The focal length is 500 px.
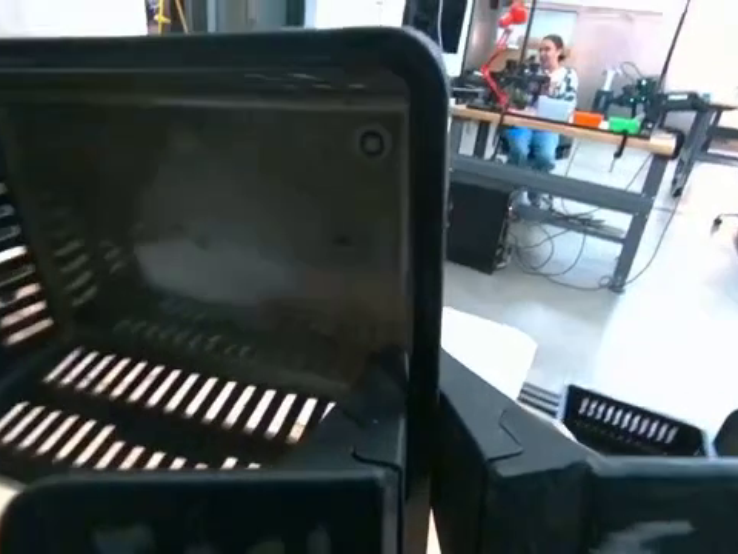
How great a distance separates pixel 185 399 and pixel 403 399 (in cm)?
13.0

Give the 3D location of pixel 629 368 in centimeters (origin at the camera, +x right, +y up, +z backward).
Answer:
(114.3, -40.2, -217.9)

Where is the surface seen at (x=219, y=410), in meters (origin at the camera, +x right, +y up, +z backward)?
(-0.054, -0.048, -0.178)

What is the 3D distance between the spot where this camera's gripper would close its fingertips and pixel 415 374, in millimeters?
23

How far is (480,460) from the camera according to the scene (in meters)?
0.061

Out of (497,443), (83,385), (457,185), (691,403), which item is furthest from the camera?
(457,185)

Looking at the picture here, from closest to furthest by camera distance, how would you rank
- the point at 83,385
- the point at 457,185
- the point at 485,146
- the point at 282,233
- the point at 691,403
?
the point at 282,233 < the point at 83,385 < the point at 691,403 < the point at 457,185 < the point at 485,146

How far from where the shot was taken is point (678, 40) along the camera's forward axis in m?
3.633

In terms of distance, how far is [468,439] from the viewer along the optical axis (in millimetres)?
65

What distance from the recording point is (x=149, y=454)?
0.532 feet

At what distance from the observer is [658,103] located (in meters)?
3.519

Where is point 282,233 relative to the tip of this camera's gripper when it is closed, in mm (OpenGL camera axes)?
(-37, 33, -48)

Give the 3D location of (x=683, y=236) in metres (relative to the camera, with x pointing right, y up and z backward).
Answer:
(2.478, 0.320, -3.916)

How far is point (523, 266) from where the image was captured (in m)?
3.112

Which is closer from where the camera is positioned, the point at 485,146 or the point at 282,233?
the point at 282,233

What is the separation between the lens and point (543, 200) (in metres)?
3.727

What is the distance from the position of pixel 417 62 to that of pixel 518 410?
5.2 cm

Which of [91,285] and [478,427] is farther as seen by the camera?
[91,285]

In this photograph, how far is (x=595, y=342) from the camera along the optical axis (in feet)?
7.732

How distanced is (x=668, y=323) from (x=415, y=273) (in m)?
2.979

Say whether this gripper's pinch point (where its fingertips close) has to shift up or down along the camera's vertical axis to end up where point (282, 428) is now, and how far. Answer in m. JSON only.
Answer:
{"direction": "down", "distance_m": 0.034}

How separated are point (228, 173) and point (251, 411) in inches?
3.30

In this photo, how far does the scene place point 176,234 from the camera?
0.559 feet

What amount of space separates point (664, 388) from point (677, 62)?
280.6 centimetres

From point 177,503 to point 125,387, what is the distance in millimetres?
172

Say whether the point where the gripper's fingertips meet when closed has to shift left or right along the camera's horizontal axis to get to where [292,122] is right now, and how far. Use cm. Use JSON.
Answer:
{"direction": "left", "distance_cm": 3.1}
